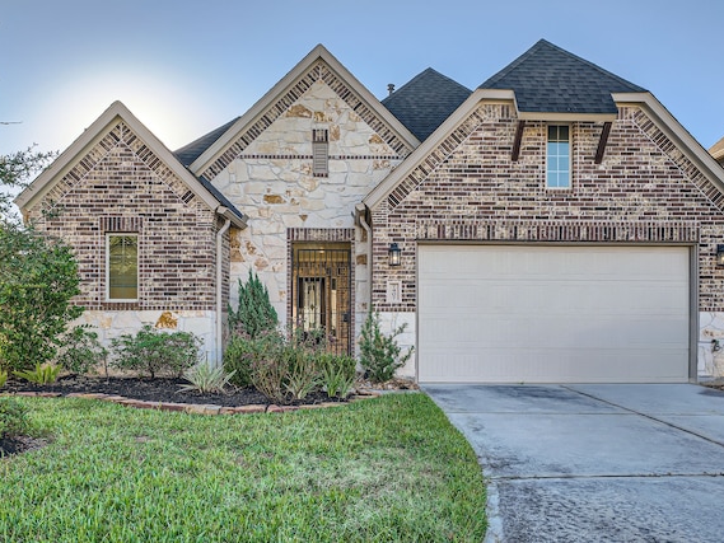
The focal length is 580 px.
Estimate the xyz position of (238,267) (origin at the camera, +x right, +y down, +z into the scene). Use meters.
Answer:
(-2.42, -0.08, 11.48)

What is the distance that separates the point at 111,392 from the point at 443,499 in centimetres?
605

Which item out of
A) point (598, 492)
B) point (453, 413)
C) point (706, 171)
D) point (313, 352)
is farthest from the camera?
point (706, 171)

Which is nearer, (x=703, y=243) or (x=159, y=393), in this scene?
(x=159, y=393)

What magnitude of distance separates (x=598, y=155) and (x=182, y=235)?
7.34 meters

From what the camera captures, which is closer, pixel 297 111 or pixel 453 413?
pixel 453 413

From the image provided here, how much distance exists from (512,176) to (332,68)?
422 cm

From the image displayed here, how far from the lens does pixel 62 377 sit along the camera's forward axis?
31.8ft

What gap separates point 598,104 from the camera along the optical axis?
9.78 m

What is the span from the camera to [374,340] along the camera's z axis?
389 inches

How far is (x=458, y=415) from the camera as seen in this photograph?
7.15 m

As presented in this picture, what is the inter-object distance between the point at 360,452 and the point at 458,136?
21.4ft

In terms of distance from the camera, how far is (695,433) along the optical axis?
6281mm

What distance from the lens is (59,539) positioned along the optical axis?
11.0 ft

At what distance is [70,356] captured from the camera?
928 centimetres

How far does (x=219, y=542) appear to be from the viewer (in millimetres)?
3330

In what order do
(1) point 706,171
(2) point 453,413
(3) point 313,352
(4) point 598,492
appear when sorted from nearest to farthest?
(4) point 598,492
(2) point 453,413
(3) point 313,352
(1) point 706,171

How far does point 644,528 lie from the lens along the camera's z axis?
3614 millimetres

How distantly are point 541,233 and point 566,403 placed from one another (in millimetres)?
3226

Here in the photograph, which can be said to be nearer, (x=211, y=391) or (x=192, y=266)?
(x=211, y=391)

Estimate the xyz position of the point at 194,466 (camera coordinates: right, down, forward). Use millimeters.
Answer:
(-1369, 1588, 4783)

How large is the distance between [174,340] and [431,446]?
5423 mm

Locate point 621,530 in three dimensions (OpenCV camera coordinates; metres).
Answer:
(1.61, 1.61, 3.58)
